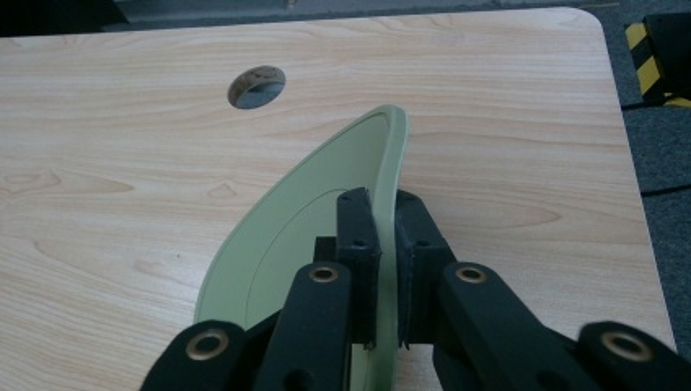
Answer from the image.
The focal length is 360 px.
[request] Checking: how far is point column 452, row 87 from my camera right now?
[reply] 243 millimetres.
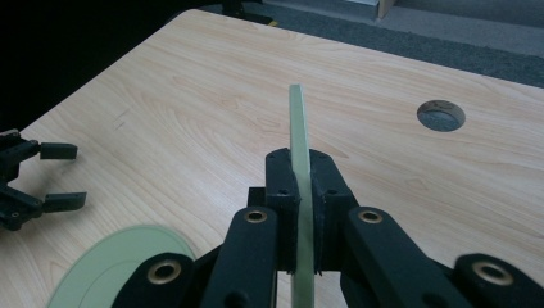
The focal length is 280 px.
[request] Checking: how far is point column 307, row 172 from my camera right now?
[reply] 93 millimetres.
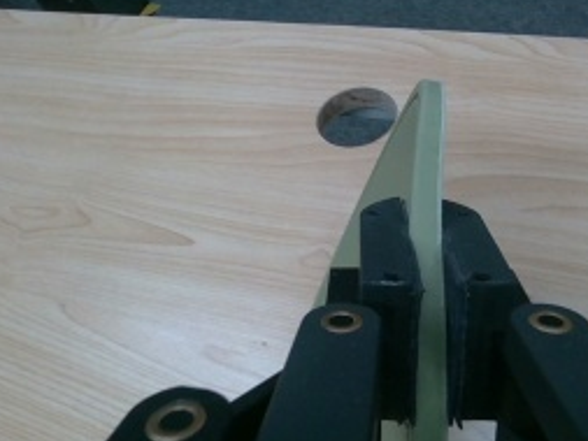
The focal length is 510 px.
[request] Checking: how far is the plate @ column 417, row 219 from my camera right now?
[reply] 95 millimetres.
